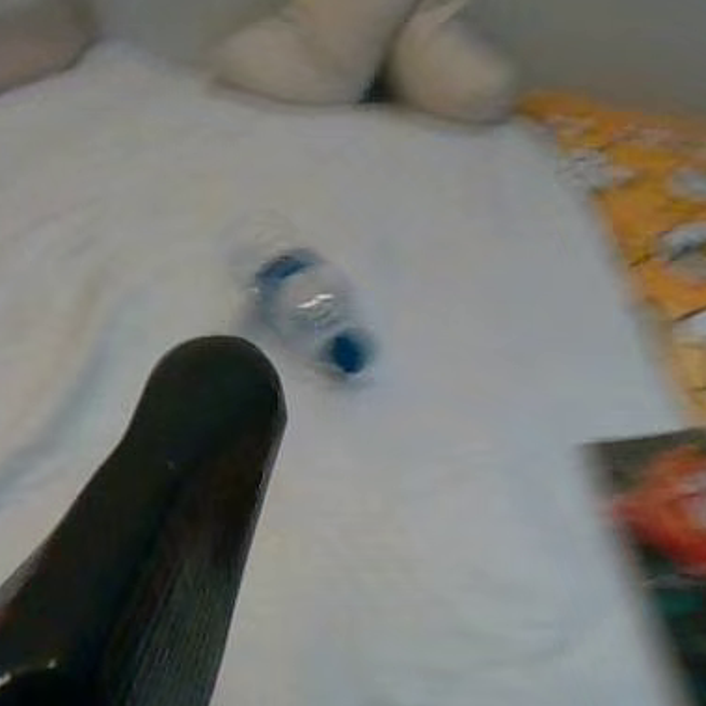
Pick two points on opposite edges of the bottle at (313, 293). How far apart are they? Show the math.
Real size ≈ 6.4 cm
Endpoints: (276, 331), (336, 270)
Size in the image = √((336 - 276)² + (331 - 270)²) = 86 px
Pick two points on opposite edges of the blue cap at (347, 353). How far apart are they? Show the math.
Real size ≈ 3.0 cm
Endpoints: (334, 367), (365, 336)
Size in the image = √((365 - 334)² + (367 - 336)²) = 44 px
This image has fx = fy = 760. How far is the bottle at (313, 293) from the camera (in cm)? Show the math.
Distance = focal length · real size / size in the image = 760 · 6.4 / 86 = 56.6 cm
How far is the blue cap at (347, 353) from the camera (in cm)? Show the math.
Distance = focal length · real size / size in the image = 760 · 3.0 / 44 = 51.8 cm
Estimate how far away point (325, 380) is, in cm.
51.2
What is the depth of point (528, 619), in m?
0.371
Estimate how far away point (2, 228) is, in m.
0.629
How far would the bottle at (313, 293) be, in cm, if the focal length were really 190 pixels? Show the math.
Distance = focal length · real size / size in the image = 190 · 6.4 / 86 = 14.1 cm
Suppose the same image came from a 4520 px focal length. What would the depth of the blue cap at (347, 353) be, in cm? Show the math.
Distance = focal length · real size / size in the image = 4520 · 3.0 / 44 = 308.2 cm
